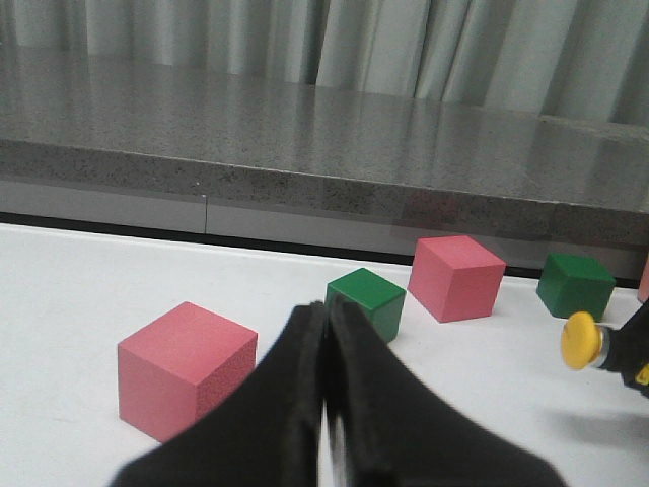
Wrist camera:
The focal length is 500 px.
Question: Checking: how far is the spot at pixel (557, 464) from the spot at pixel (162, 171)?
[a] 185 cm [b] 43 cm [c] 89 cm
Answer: [b] 43 cm

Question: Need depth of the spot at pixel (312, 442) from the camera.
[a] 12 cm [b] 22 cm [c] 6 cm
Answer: [c] 6 cm

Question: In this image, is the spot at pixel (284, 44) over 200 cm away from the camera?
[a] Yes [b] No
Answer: [b] No

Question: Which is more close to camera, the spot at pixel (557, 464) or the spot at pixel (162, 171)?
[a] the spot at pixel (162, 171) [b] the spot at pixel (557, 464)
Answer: [b] the spot at pixel (557, 464)

